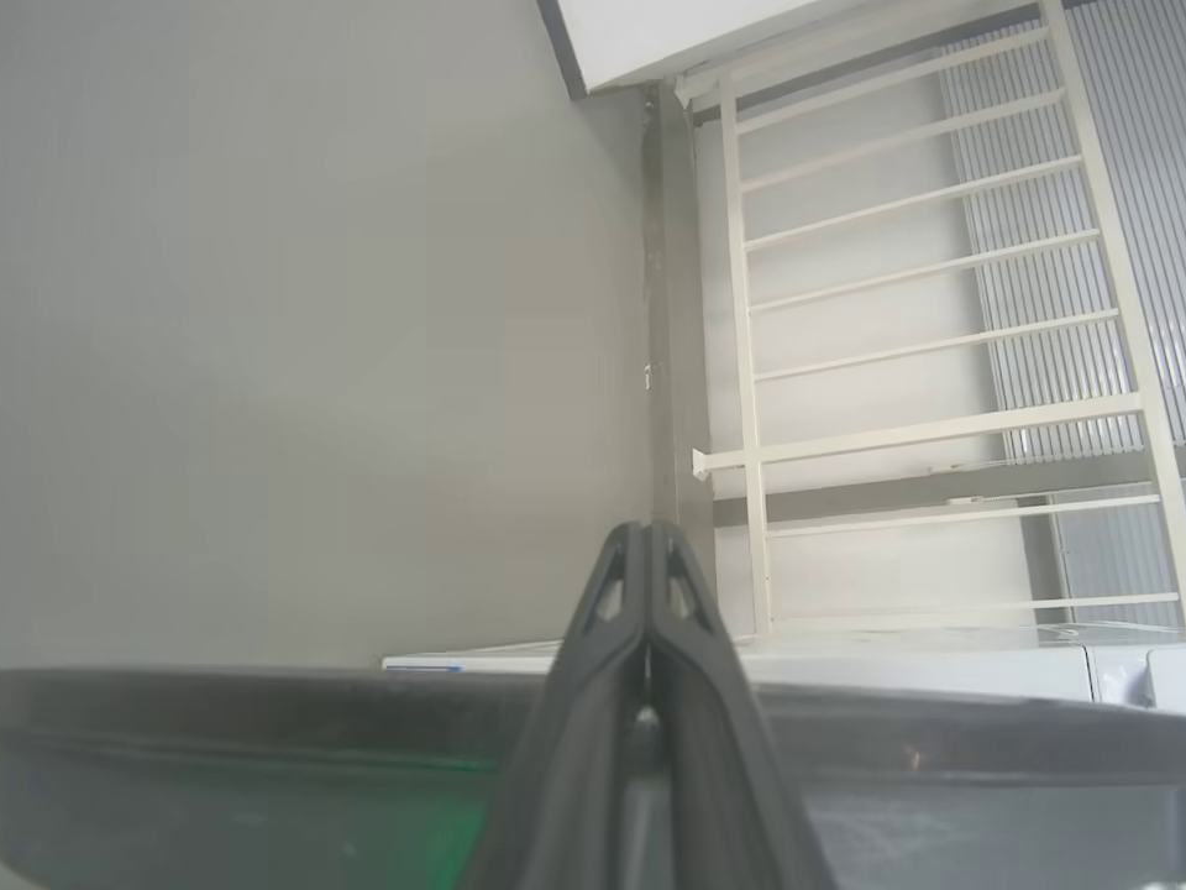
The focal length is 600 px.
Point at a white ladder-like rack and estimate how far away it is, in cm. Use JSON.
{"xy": [1138, 403], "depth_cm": 93.7}
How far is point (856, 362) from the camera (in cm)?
109.8
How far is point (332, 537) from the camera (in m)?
0.613
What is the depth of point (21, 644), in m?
0.385
